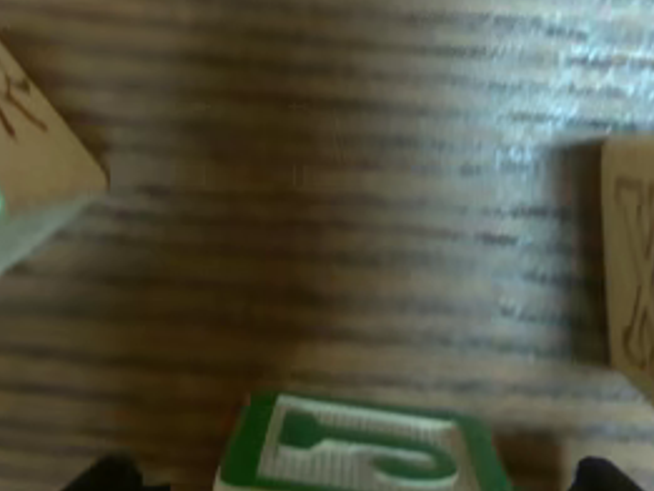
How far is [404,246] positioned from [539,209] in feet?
0.057

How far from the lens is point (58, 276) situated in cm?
10.6

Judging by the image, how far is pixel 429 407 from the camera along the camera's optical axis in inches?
4.15

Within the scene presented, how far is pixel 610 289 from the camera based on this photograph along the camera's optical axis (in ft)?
0.328

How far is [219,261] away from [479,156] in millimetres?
35

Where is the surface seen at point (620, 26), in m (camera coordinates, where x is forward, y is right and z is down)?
(0.098, 0.036, -0.027)

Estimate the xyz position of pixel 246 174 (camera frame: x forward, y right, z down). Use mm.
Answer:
(103, -10, -9)

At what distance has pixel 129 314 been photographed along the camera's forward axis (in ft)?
0.348

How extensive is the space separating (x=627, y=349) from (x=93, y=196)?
0.066 m

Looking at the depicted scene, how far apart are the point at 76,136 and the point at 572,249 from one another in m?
0.064

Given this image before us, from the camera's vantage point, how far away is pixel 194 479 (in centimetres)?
10.8

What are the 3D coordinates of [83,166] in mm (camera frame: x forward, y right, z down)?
(98, -29, -10)

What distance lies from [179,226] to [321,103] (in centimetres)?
2.4

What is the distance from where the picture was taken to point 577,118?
10.0cm

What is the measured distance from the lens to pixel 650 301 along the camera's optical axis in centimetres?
8.5

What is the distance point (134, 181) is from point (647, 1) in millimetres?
67

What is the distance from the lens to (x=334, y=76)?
100mm

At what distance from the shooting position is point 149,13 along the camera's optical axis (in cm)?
10.1
